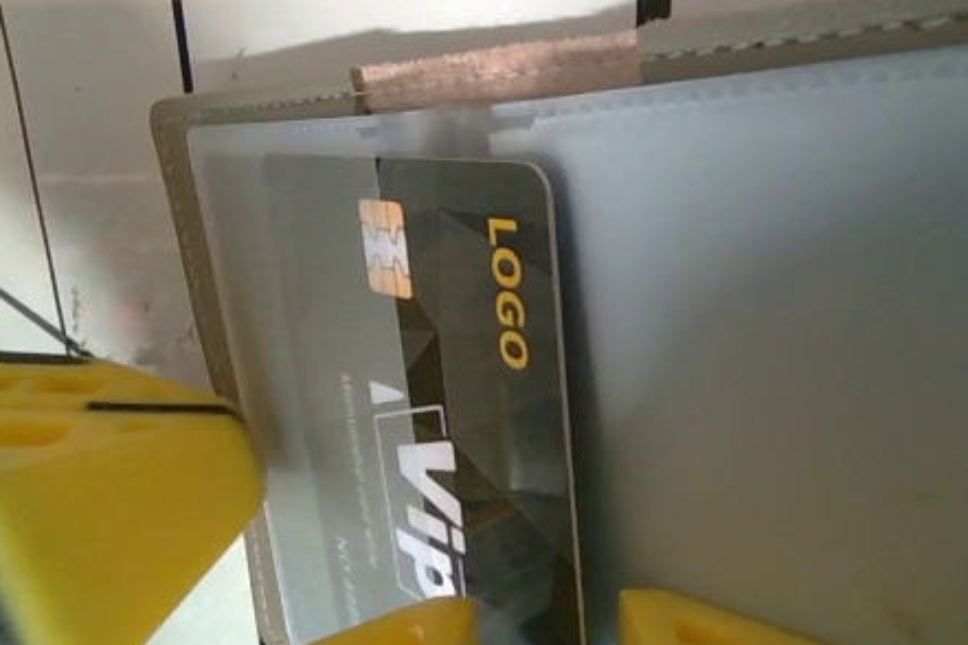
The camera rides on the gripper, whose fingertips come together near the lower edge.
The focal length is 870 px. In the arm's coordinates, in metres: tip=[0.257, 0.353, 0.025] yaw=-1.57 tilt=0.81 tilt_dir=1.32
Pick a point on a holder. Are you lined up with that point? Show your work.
Holder: pixel (883, 354)
Going straight down, the gripper lands at: (571, 624)
Offset right in the picture ≈ 0.031 m
Offset up in the picture ≈ 0.038 m
Picture right, in the arm's axes = (cos(yaw), sin(yaw)) = (cos(-1.57), sin(-1.57)) = (0.001, -1.000)
Picture up, in the arm's axes = (-sin(yaw), cos(yaw)) = (1.000, 0.001)
Move = offset right × picture right + offset up × picture up = 0.031 × (0.001, -1.000) + 0.038 × (1.000, 0.001) = (0.038, -0.031) m
Target = tip + move = (0.257, 0.353) + (0.038, -0.031) = (0.295, 0.322) m
Length of the move = √(0.038² + (-0.031)²) = 0.049 m
Lined up (within 0.02 m)? 0.049 ≥ 0.02, so no
